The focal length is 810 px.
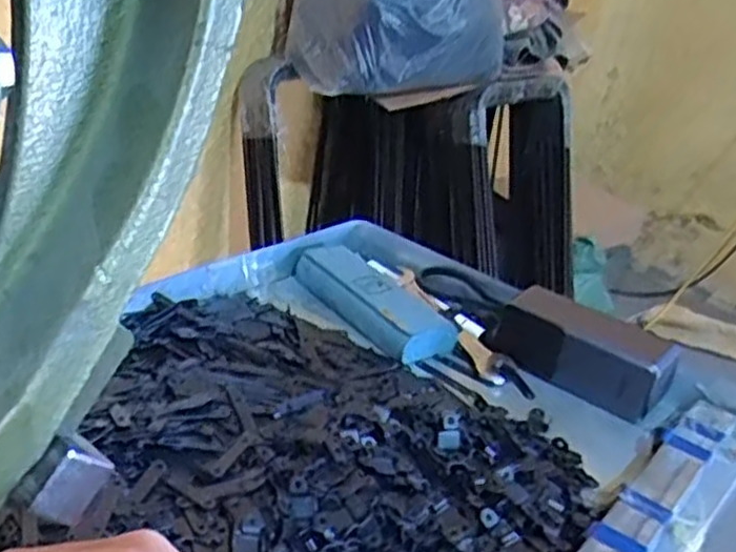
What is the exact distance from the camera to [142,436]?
1.589ft

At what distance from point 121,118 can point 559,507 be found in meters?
0.405

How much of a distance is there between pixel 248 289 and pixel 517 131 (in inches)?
49.91

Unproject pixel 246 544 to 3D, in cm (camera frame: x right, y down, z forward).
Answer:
(-6.6, 14.5, 43.7)

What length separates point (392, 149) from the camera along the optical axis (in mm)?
1680

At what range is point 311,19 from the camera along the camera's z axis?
1.418 m

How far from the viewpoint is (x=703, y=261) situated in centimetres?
264.1

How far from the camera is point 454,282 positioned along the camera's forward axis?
2.476 ft

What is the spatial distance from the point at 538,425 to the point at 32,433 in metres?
0.463

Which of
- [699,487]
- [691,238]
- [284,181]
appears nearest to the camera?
[699,487]

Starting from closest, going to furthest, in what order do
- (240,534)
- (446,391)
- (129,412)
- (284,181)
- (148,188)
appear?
(148,188) → (240,534) → (129,412) → (446,391) → (284,181)

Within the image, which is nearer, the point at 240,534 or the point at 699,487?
the point at 240,534

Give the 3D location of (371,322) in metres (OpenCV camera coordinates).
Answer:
(0.002, 0.038, 0.673)

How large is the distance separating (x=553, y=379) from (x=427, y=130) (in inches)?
41.41

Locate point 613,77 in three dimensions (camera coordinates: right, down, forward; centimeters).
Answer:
(77.3, -63.1, 267.1)

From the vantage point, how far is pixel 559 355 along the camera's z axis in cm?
65.4

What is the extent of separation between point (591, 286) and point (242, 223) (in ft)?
2.653

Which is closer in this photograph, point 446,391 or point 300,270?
point 446,391

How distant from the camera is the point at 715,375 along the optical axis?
238.4 centimetres

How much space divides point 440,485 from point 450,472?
0.014 metres

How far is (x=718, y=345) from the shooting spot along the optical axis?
7.927 feet

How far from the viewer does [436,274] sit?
0.773 m

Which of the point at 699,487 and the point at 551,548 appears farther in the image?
the point at 699,487
